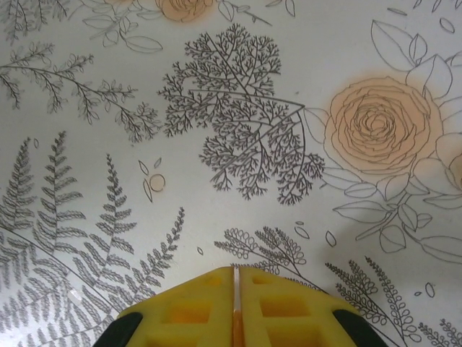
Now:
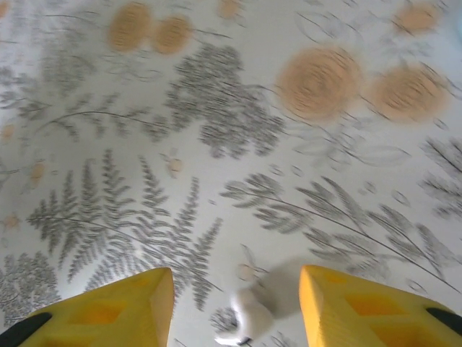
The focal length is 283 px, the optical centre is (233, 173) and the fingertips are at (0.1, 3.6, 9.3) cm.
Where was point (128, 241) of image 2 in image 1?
[63, 273]
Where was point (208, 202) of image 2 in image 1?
[193, 248]
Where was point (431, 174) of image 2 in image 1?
out of view
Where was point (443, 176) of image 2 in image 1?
out of view
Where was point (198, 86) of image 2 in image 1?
[213, 80]
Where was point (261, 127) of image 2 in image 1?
[291, 163]
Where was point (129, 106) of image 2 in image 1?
[106, 80]
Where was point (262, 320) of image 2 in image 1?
out of view
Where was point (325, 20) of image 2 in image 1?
[409, 40]
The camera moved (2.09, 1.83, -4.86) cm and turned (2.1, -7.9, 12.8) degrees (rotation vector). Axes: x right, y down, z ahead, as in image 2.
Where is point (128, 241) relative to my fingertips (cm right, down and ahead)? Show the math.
Match in image 1: (63, 273)
Lens distortion: small
Corrected for the turn = (63, 273) rotated by (-2.1, 7.9, -12.8) degrees = (135, 307)
Disparity in y = 307 - 241 = 66 px
Pixels from centre = 307 - 173 = 134 px
Depth = (focal length × move down - pixels from centre × move ahead) / disparity = (283 × 1.83 - 134 × (-4.86)) / 66 = (517.89 - (-651.24)) / 66 = 1169.13 / 66 = 17.7 cm
Right of the camera = (x - centre x) × depth / focal length = (128 - 233) × 17.7 / 283 = -6.6 cm
Down from the camera = (y - centre y) × depth / focal length = (241 - 173) × 17.7 / 283 = 4.3 cm
Offset = (right, down, depth) - fingertips = (-6.6, 4.3, 17.7) - (0.1, 3.6, 9.3) = (-6.7, 0.7, 8.4) cm
Between the fingers? no
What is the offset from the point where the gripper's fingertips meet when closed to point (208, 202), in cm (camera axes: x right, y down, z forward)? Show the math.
Match in image 1: (193, 248)
Lens distortion: small
Corrected for the turn = (193, 248) rotated by (-2.1, 7.9, -12.8) degrees = (251, 261)
Disparity in y = 261 - 202 = 59 px
Pixels from centre = 261 - 173 = 88 px
Depth = (focal length × move down - pixels from centre × move ahead) / disparity = (283 × 1.83 - 88 × (-4.86)) / 59 = (517.89 - (-427.68)) / 59 = 945.57 / 59 = 16.0 cm
Right of the camera = (x - centre x) × depth / focal length = (208 - 233) × 16.0 / 283 = -1.4 cm
Down from the camera = (y - centre y) × depth / focal length = (202 - 173) × 16.0 / 283 = 1.6 cm
Offset = (right, down, depth) - fingertips = (-1.4, 1.6, 16.0) - (0.1, 3.6, 9.3) = (-1.5, -2.0, 6.7) cm
Between the fingers? no
